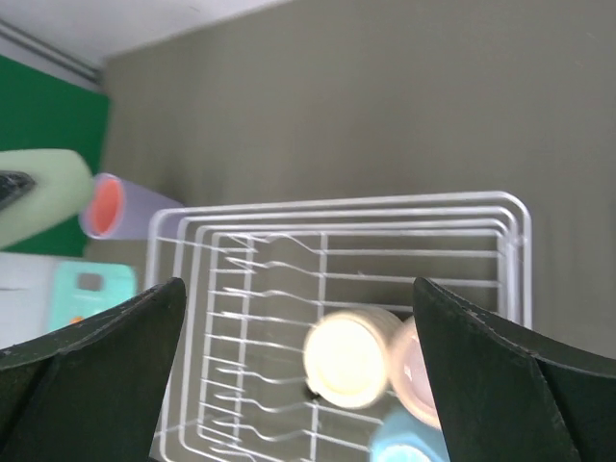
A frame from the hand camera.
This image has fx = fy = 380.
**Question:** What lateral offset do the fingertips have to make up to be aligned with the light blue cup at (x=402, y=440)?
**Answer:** right 7.4 centimetres

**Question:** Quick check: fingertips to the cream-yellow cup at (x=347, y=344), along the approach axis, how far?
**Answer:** 5.9 centimetres

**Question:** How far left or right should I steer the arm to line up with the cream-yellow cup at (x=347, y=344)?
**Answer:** right 3.9 centimetres

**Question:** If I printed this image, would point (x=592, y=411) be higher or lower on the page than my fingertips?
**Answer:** lower

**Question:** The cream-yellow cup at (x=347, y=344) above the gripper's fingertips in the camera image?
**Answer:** no

